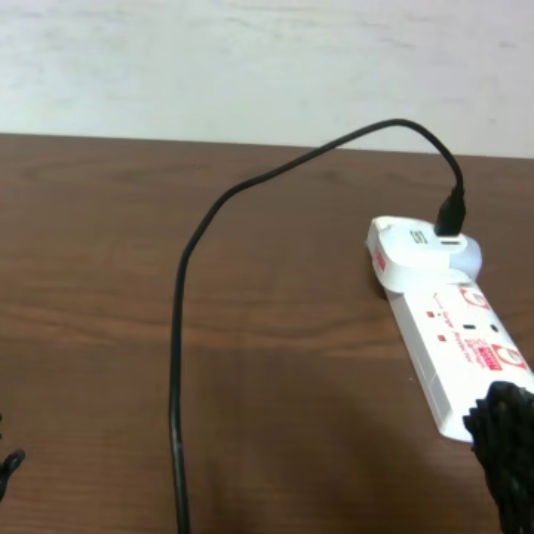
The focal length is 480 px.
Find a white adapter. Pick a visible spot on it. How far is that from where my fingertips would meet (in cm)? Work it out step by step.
Where the fingertips would meet: at (220, 441), depth ≈ 9.5 cm
White adapter: at (460, 346), depth ≈ 28.4 cm
Forward = object depth - fingertip depth = 28.4 - 9.5 = 18.9 cm
Right of the fingertips ≈ 14.2 cm
Down from the fingertips ≈ 1.3 cm
Distance = √(forward² + right² + down²) = √(18.9² + 14.2² + 1.3²) = 23.7 cm
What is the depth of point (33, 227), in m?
0.433
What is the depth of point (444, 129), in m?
0.576
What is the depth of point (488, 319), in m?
0.306
